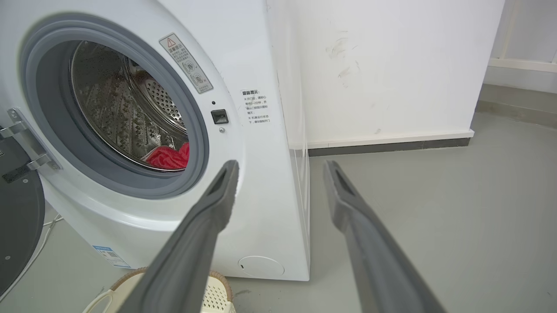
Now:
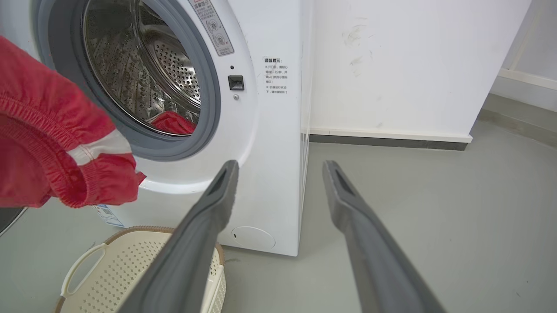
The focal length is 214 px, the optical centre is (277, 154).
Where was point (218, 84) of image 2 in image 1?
[203, 120]
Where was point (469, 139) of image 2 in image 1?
[471, 133]
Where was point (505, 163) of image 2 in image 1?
[512, 153]
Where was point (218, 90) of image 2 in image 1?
[203, 125]
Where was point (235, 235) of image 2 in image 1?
[242, 266]
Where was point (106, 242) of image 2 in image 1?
[112, 288]
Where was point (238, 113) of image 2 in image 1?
[226, 145]
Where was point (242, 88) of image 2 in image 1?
[226, 121]
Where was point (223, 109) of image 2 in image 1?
[211, 143]
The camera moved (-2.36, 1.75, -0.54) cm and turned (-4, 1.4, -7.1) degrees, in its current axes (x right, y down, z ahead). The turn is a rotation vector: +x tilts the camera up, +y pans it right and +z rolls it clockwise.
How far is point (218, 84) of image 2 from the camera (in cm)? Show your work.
Match in image 1: (203, 120)
Lens distortion: small
Without the rotation = (203, 120) rotated by (4, -1.4, 7.1) degrees = (202, 95)
Parallax in x = 202 - 218 = -16 px
Pixels from centre = 202 - 277 = -75 px
Depth = (focal length * move right - pixels from centre * move ahead) / parallax = (214 * (-2.36) - (-75) * (-0.54)) / (-16) = (-505.04 - 40.5) / (-16) = -545.54 / (-16) = 34.1 cm
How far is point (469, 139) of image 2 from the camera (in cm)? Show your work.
Match in image 1: (471, 133)
Lens distortion: too large to triangulate
Estimated depth: about 87.0 cm
